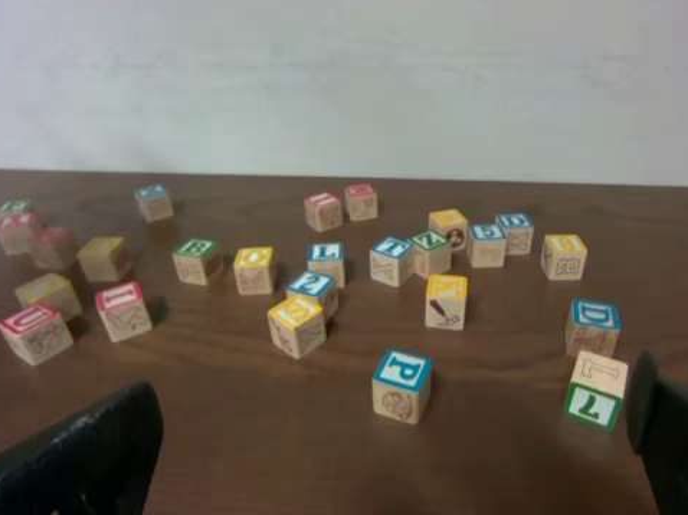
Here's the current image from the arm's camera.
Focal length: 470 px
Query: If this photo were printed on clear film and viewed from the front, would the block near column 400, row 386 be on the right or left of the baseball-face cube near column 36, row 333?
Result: right
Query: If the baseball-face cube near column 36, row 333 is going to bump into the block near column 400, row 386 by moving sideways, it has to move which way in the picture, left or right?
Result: right
